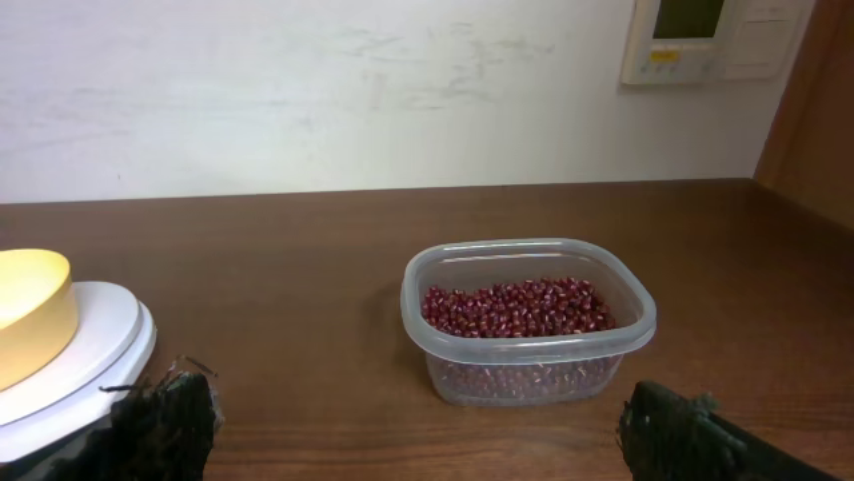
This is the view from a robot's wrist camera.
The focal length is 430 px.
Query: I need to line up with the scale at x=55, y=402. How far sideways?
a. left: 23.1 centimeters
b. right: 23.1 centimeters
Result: a. left: 23.1 centimeters
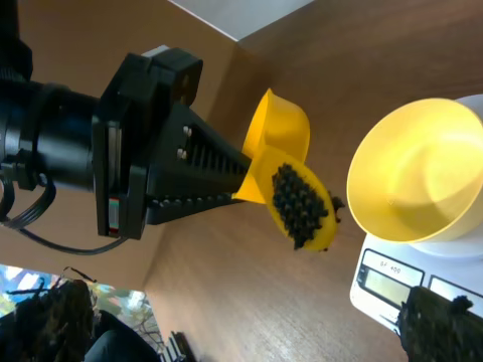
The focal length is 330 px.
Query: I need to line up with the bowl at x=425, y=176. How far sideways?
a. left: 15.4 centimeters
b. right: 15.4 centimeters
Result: b. right: 15.4 centimeters
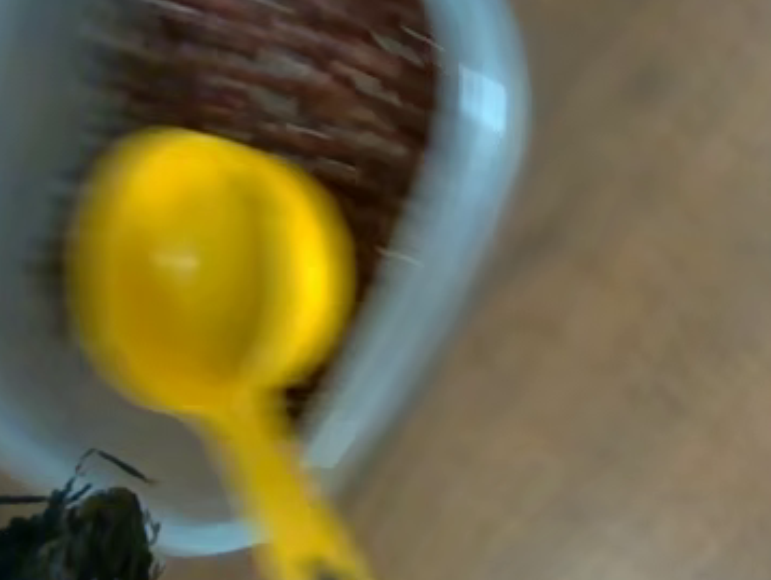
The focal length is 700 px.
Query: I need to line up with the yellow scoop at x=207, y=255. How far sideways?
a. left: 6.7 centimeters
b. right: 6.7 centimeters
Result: a. left: 6.7 centimeters
